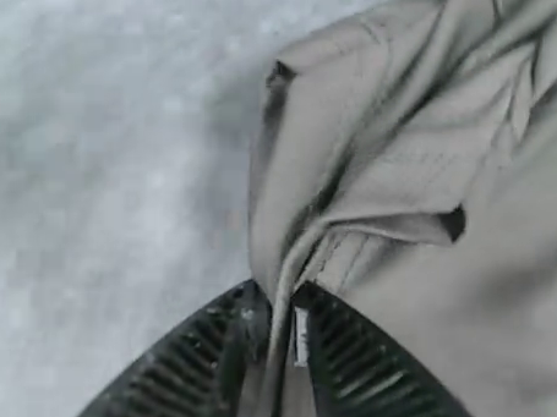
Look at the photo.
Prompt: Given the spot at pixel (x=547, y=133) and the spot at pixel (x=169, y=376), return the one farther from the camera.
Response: spot at pixel (x=547, y=133)

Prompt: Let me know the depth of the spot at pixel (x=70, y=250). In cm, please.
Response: 17.8

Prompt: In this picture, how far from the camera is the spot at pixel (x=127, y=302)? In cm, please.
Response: 18.6

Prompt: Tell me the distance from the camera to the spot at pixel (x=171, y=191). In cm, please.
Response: 16.9

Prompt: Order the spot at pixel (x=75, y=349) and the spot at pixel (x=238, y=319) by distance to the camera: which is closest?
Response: spot at pixel (x=238, y=319)

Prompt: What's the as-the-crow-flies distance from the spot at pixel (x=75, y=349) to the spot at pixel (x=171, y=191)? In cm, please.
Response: 7.0

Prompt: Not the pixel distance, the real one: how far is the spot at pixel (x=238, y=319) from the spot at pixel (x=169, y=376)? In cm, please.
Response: 2.3

